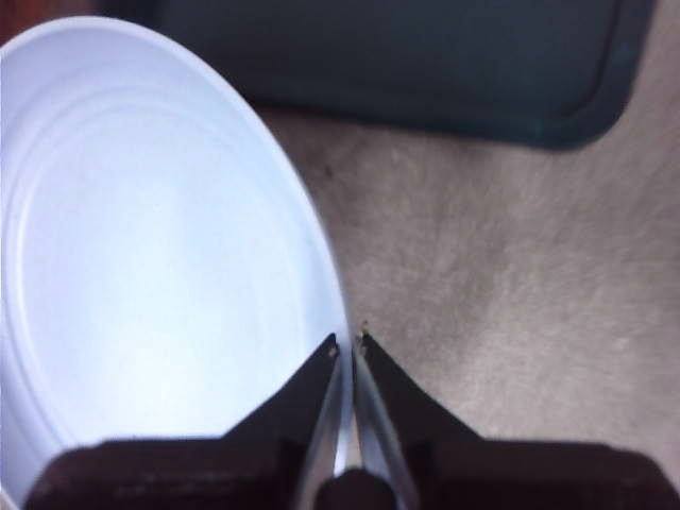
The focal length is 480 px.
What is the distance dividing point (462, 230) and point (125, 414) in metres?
0.159

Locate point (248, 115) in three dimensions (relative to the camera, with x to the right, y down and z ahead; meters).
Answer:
(-0.028, -0.038, 0.133)

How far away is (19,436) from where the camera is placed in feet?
0.641

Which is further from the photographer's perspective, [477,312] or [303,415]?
[477,312]

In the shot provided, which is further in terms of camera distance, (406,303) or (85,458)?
(406,303)

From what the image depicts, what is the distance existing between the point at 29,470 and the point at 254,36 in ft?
0.713

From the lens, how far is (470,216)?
0.214m

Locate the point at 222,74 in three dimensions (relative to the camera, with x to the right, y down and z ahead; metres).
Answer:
(-0.064, -0.092, 0.246)

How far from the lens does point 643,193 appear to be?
19.5 cm

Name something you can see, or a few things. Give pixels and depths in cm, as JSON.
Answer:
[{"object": "blue plate", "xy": [160, 256], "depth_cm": 17.5}]

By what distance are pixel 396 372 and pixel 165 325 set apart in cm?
10.8

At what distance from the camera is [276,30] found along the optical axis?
23.7 cm

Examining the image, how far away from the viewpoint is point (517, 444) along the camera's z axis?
5.8 cm

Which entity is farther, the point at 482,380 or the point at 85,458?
the point at 482,380

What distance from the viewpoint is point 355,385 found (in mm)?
118

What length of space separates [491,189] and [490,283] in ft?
0.135

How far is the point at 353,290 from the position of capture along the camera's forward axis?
0.228 m

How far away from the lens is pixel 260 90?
0.238 metres
